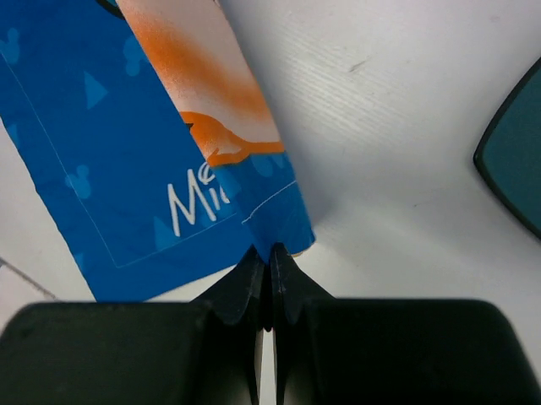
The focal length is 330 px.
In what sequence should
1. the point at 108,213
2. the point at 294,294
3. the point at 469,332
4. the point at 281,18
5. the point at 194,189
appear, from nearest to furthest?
1. the point at 469,332
2. the point at 294,294
3. the point at 281,18
4. the point at 194,189
5. the point at 108,213

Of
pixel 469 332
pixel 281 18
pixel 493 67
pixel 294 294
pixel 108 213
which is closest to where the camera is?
pixel 469 332

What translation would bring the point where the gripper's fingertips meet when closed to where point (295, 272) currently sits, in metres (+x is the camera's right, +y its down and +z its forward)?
(0.009, 0.001, -0.046)

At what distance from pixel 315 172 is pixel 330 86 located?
0.230 feet

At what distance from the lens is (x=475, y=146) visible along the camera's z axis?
24.6cm

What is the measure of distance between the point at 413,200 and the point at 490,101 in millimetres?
89

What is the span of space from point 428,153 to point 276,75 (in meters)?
0.14

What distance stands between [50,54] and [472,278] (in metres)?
0.43

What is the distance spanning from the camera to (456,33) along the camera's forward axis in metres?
0.24

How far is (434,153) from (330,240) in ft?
0.35

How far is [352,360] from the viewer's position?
0.03 meters

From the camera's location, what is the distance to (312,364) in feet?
0.10

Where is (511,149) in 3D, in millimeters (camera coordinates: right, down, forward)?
(167, -35, 225)

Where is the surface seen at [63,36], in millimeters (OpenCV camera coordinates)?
(-195, -158, 315)

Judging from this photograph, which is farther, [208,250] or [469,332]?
[208,250]

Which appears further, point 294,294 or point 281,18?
point 281,18

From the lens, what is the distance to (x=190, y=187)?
1.013 ft

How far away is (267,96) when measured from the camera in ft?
0.92

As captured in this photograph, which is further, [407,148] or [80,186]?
[80,186]

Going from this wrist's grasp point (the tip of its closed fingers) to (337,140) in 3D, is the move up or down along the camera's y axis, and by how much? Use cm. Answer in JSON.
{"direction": "up", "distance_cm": 7.0}

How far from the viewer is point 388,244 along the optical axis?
0.905ft

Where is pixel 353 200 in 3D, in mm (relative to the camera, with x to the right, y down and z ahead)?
(72, -1, 277)

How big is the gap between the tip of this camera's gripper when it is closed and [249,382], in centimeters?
8.5

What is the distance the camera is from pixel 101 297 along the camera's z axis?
0.36 metres

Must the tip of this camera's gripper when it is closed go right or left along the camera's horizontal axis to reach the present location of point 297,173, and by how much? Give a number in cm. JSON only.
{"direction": "right", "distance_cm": 2.6}

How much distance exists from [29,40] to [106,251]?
224mm

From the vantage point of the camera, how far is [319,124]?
0.27 m
